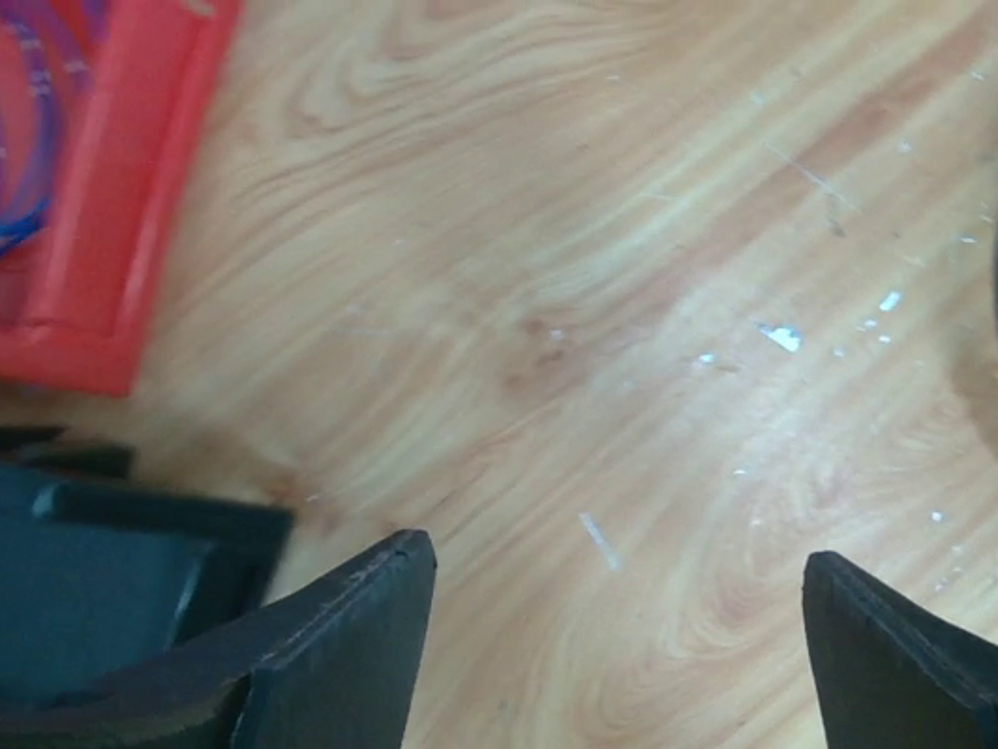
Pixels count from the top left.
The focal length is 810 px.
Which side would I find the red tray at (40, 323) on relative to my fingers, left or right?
Left
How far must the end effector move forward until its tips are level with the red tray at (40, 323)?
6.5 cm
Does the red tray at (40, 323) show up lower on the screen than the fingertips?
No
